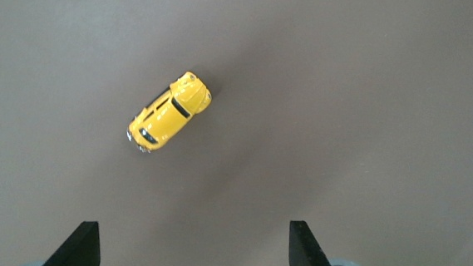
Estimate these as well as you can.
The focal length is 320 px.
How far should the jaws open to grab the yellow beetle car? 4.6 cm
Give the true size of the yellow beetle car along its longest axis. 10.7 cm
